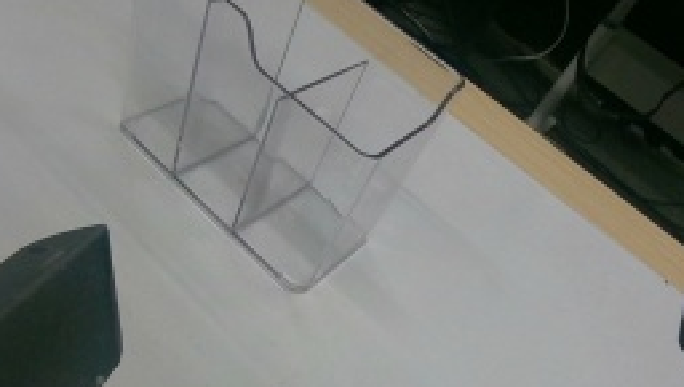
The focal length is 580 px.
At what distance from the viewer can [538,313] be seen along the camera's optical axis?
30.0cm

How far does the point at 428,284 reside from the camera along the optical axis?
0.940 ft

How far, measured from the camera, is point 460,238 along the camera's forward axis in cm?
31.9

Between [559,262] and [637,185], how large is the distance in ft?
5.282

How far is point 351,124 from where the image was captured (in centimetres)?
26.2

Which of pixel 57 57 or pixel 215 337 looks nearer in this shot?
pixel 215 337

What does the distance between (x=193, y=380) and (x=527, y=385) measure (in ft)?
0.497

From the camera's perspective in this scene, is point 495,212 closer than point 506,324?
No

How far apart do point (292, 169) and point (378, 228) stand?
3.62 inches

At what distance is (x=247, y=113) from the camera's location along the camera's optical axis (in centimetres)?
22.4

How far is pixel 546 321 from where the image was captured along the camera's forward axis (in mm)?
298

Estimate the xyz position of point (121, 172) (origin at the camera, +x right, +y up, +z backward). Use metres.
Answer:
(-0.101, 0.010, -0.267)

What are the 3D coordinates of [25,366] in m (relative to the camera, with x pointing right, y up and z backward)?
(-0.036, -0.020, -0.065)

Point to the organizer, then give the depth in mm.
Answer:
(279, 108), 212 mm

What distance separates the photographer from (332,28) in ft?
0.840

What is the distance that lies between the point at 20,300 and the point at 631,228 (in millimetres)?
443

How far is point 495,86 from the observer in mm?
1802

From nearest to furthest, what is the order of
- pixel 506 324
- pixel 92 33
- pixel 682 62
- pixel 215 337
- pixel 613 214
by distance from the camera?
pixel 215 337 < pixel 506 324 < pixel 92 33 < pixel 613 214 < pixel 682 62
